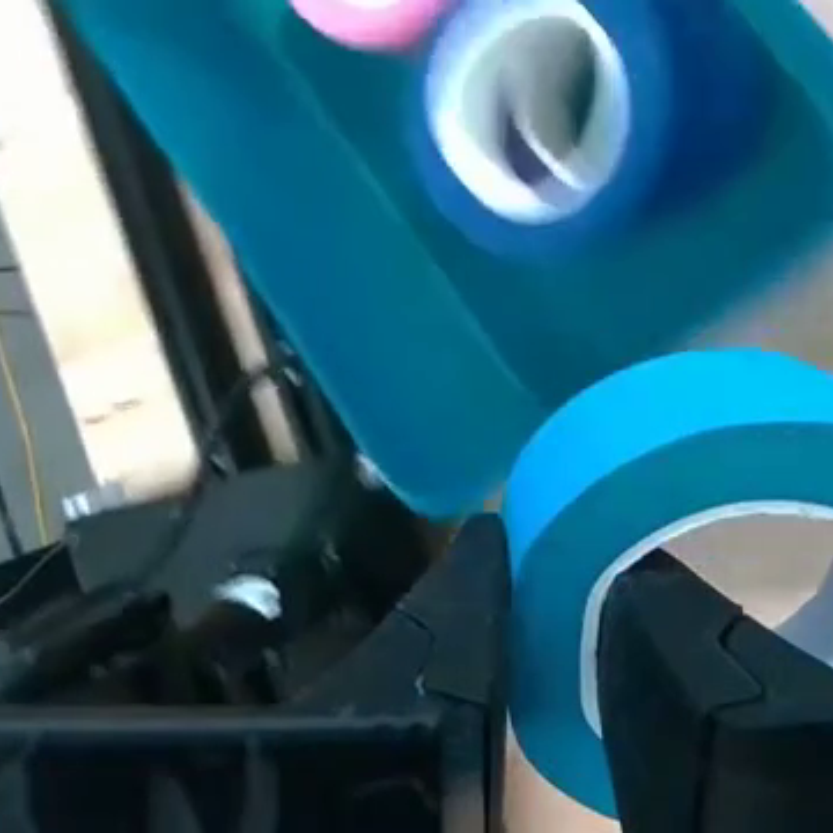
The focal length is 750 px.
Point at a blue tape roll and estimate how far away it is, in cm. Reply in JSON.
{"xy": [591, 112], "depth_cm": 15.5}
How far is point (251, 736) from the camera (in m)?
0.034
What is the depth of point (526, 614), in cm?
8.7
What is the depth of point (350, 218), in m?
0.231
